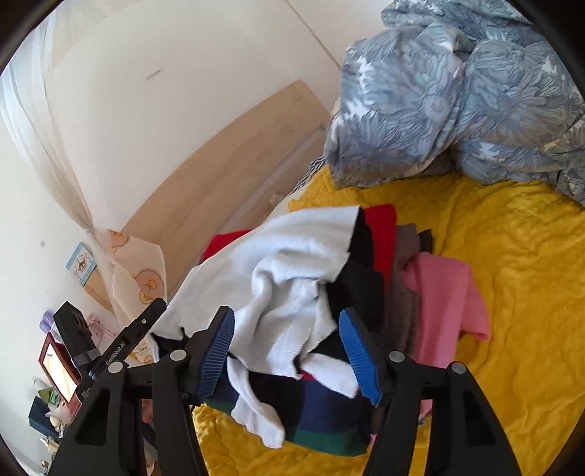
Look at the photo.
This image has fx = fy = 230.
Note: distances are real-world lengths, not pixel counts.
Kindly provide the distance between pixel [184, 131] and pixel [216, 189].
Roughly 30.3 centimeters.
hey which is further back, pixel [457, 286] or pixel [216, 189]
Pixel [216, 189] is farther.
Pixel [181, 376] vs pixel [184, 131]: is the first one farther from the camera? Return a boolean.
false
Can you tell how far pixel [125, 129] is from the camera?
63.5 centimeters.
Give me the range from the camera to pixel [186, 253].
84.2 centimeters from the camera.
Can you estimate how far pixel [203, 385] is from pixel [186, 253]?
Straight line: 86.2 centimeters.
Distance of pixel [203, 385] from camera < 3 centimeters? Return a boolean.
false
Give me the direct distance from pixel [181, 376] to pixel [457, 286].
Roughly 23.2 centimeters in a straight line.
